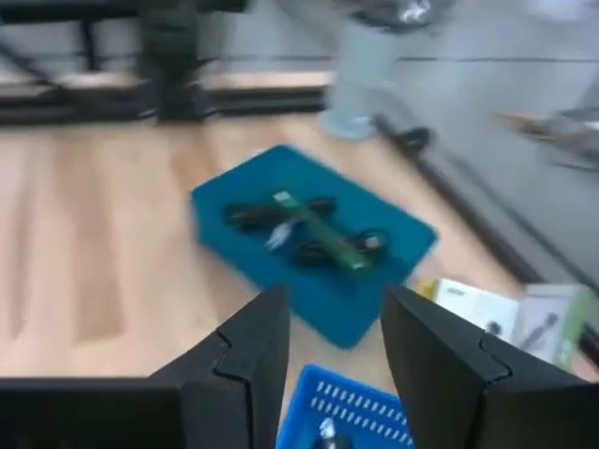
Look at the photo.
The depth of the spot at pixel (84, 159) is 23.0 inches.
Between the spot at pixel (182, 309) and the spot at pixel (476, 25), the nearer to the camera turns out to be the spot at pixel (182, 309).
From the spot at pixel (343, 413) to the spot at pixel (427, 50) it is 146.9 inches.
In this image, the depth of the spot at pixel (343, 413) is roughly 14.0 inches.
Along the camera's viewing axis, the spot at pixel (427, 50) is 138.4 inches out.
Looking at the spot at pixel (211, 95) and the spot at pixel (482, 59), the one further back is the spot at pixel (482, 59).
